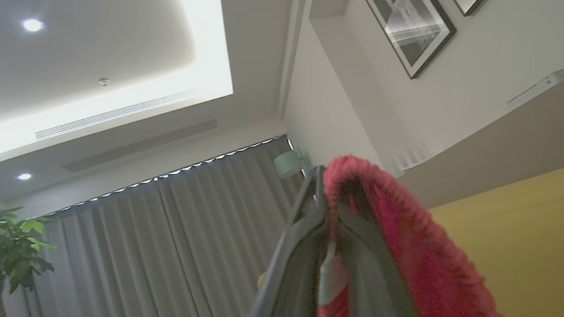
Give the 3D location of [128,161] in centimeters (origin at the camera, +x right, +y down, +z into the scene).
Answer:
(-165.7, 3.5, 363.8)

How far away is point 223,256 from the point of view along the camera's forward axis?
3.415 metres

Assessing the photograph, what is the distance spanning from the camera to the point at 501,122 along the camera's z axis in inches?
37.16

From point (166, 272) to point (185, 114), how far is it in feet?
5.291

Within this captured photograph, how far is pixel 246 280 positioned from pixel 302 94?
6.658 ft

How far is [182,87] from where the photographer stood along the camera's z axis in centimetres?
297.7

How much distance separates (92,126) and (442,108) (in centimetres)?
286.2

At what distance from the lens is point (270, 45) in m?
2.631

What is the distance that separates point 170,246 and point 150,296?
488mm

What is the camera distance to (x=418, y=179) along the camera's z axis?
152.6 centimetres

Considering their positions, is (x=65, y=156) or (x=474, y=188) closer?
(x=474, y=188)

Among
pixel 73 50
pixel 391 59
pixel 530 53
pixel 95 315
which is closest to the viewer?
pixel 530 53

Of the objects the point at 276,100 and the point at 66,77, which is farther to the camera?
the point at 276,100

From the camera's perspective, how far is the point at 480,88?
1.258 meters

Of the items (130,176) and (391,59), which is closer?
(391,59)

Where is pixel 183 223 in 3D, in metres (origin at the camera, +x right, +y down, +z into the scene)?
(-1.036, 0.696, 3.500)

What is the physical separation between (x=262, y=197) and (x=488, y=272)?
9.777 ft

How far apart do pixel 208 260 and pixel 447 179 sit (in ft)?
9.017

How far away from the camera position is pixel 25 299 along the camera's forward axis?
314.1 centimetres

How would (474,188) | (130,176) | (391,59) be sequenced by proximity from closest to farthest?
(474,188) → (391,59) → (130,176)

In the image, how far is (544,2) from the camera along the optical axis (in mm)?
888

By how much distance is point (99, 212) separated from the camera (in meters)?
3.485

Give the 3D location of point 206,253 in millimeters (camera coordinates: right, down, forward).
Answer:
(-782, 1003, 3413)
